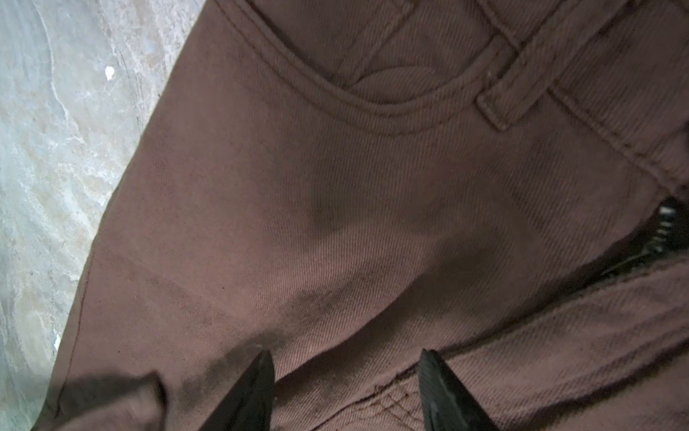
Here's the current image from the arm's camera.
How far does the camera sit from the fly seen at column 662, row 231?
84 mm
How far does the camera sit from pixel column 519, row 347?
104 mm
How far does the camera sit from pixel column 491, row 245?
104 mm
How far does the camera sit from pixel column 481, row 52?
90 mm
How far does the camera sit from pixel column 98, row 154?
185 mm
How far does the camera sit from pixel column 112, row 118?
173 mm
